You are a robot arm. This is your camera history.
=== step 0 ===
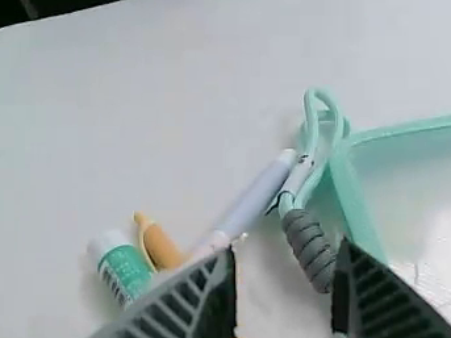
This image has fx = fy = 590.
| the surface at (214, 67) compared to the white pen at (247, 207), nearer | The white pen at (247, 207). |
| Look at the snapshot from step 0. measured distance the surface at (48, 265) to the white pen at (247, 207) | 10 centimeters. |
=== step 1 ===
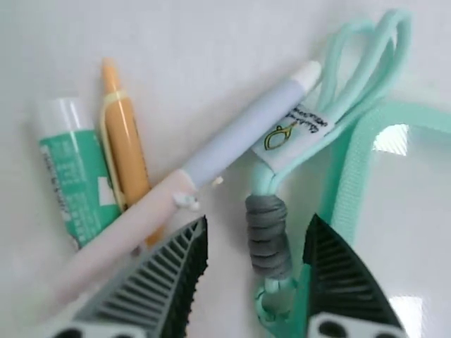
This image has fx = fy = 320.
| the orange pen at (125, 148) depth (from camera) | 12 centimeters. |
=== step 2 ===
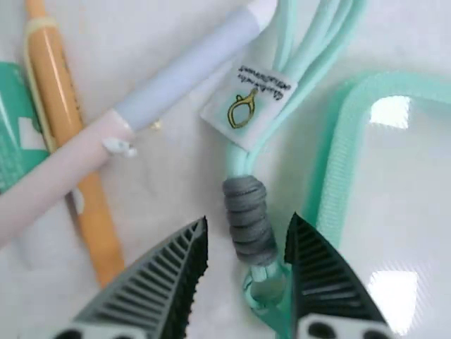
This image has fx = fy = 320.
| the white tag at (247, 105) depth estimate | 12 centimeters. |
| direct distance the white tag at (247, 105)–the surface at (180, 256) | 6 centimeters. |
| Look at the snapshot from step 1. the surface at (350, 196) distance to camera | 12 centimeters. |
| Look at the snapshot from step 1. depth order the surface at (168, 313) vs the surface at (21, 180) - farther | The surface at (21, 180). |
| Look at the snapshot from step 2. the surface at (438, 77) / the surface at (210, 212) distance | 12 centimeters. |
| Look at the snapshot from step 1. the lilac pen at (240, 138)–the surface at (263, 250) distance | 4 centimeters. |
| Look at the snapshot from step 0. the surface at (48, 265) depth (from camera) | 30 centimeters. |
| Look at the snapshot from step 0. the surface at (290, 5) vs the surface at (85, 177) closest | The surface at (85, 177). |
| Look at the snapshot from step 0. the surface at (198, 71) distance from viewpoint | 39 centimeters. |
